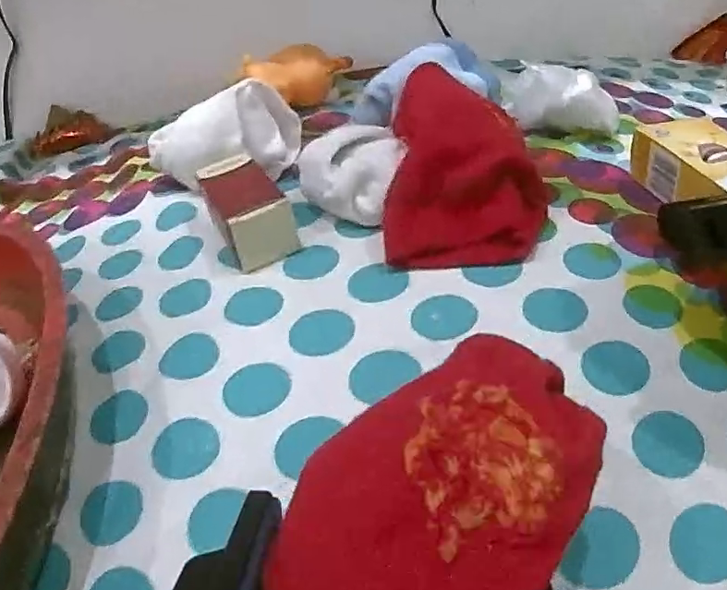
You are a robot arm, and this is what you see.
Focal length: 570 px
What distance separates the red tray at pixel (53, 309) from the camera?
Estimated at 18.0 cm.
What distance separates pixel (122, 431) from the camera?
Estimated at 18.4 cm.
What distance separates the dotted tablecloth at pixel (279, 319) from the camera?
Estimated at 21.8 cm.
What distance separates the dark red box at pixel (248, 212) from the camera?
Estimated at 23.1 cm.
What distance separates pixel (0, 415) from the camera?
Estimated at 17.6 cm.
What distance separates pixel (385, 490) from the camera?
Estimated at 8.7 cm.
